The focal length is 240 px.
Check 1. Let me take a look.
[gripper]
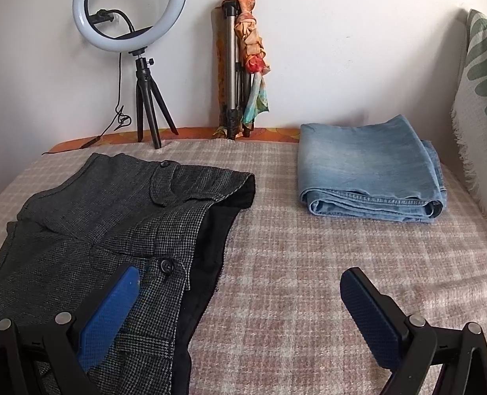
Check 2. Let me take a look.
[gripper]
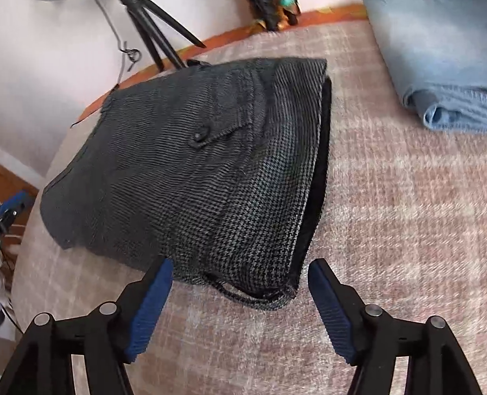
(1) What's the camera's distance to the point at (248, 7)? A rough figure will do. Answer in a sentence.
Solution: It's about 13 inches away.
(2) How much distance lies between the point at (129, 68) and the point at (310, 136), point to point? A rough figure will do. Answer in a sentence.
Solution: I get 21 inches.
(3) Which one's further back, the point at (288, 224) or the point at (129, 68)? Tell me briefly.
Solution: Looks like the point at (129, 68).
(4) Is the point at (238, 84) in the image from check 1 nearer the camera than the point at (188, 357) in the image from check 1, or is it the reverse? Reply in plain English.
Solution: Looks like the point at (188, 357) in the image from check 1.
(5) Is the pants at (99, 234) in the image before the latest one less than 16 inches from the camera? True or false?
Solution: true
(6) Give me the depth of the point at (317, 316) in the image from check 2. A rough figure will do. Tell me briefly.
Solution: Around 5 inches.
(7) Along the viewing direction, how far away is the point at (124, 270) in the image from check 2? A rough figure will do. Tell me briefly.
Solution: Depth: 8 inches.
